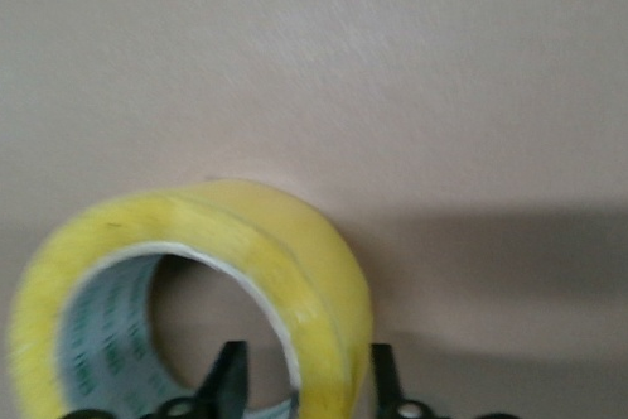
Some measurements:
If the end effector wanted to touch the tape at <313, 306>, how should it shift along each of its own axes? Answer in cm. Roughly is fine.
right: 0 cm, up: 3 cm and back: 2 cm
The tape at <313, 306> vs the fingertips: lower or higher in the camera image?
higher
